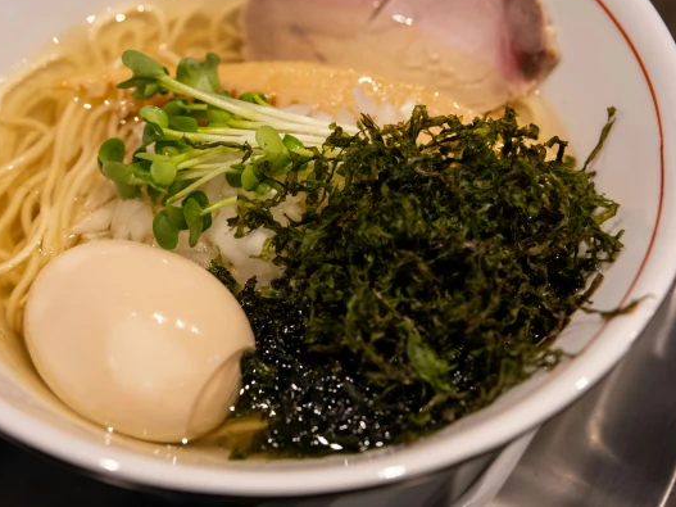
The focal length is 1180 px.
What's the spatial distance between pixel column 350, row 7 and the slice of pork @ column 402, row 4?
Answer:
0.014 m
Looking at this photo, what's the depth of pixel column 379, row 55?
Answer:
0.327 m
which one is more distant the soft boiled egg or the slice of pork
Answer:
the slice of pork
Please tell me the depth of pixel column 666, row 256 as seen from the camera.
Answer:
0.240 m
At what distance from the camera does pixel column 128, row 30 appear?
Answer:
0.351 m
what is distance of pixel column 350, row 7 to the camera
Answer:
0.330 m
